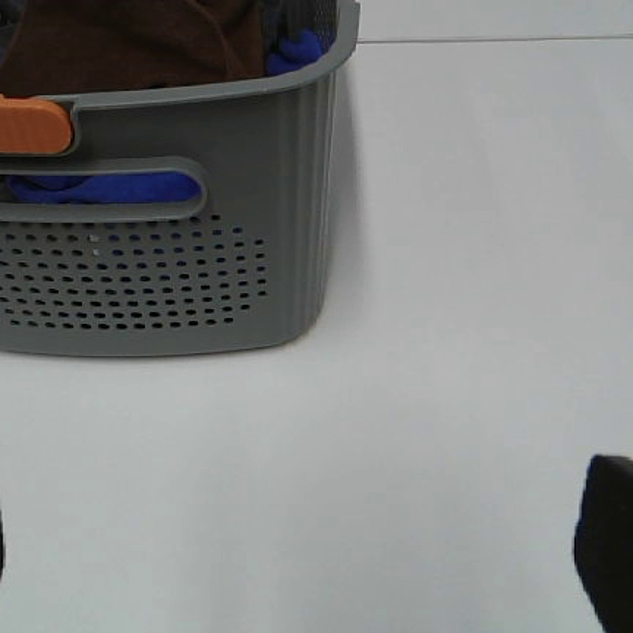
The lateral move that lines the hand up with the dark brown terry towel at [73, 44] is 5.3 in left.
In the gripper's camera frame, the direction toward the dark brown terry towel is up.
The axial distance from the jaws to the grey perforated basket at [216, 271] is 10.5 in.
